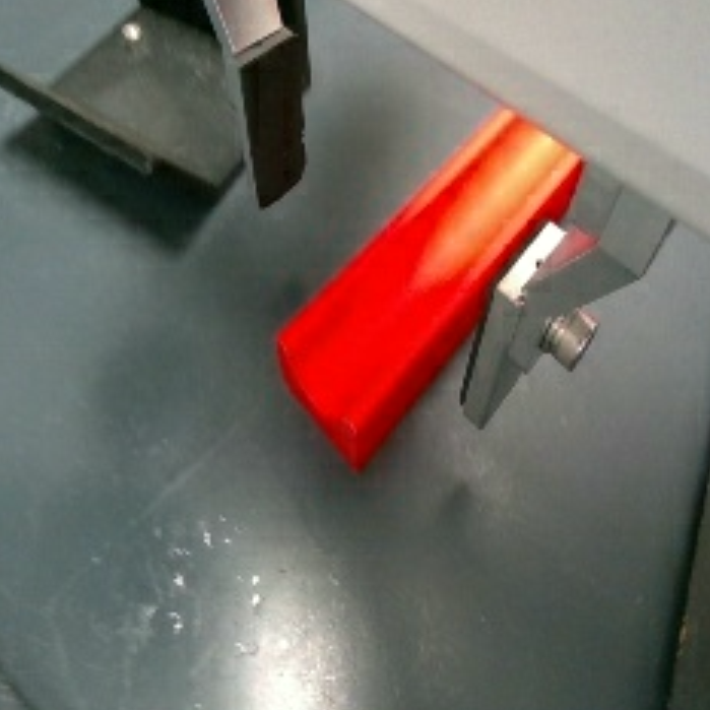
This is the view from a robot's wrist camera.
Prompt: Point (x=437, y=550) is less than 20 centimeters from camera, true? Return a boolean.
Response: True

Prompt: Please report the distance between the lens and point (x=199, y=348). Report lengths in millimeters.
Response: Approx. 184 millimeters.

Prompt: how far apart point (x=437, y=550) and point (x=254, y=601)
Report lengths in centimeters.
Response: Approx. 5.8 centimeters.

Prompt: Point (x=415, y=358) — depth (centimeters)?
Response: Approx. 15.5 centimeters.

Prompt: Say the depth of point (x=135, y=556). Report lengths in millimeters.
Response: Approx. 151 millimeters.

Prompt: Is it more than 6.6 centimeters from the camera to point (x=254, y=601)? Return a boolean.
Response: True

